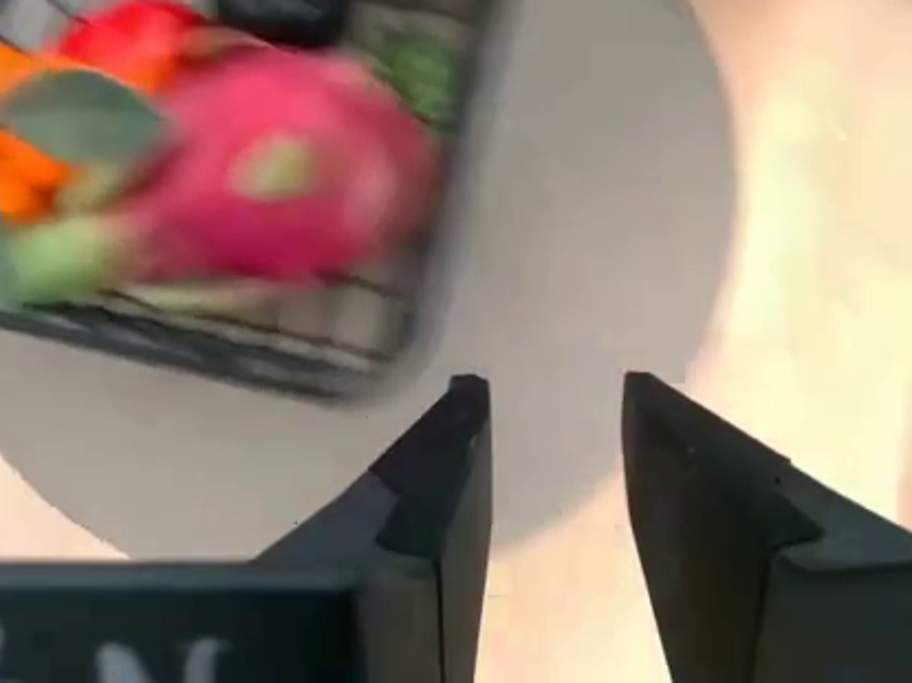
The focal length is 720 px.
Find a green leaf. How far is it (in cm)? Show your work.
Location: (80, 113)
Endpoints: (78, 71), (78, 164)
Span in the image = 164 - 71 = 93 px
True span ≈ 3.0 cm
Depth = focal length × true span / span in the image = 720 × 3.0 / 93 = 23.2 cm
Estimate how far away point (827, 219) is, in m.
0.322
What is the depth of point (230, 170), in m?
0.234
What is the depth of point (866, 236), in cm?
32.0
